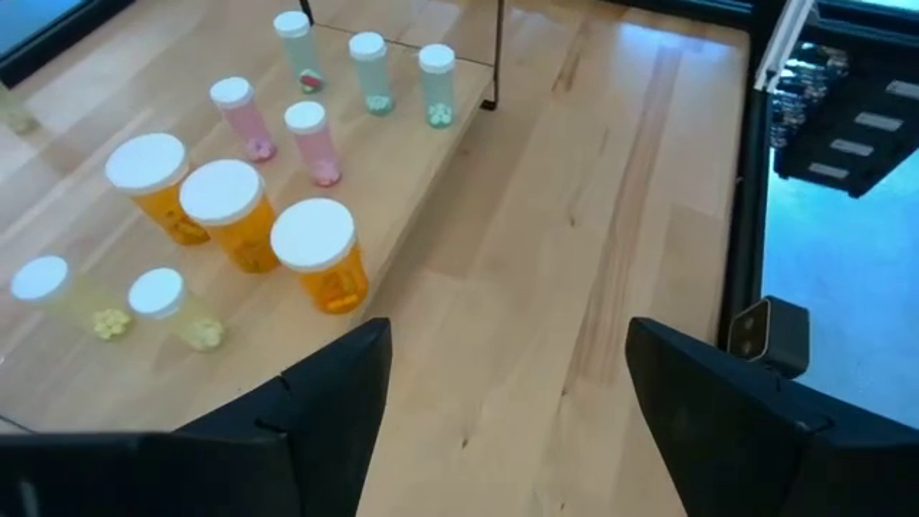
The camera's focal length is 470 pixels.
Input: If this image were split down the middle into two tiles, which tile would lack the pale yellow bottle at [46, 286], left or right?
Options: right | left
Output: right
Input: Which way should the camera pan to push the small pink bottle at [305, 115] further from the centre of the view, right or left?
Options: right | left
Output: right
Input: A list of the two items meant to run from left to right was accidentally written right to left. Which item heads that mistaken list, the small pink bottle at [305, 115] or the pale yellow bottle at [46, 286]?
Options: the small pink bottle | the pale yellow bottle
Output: the small pink bottle
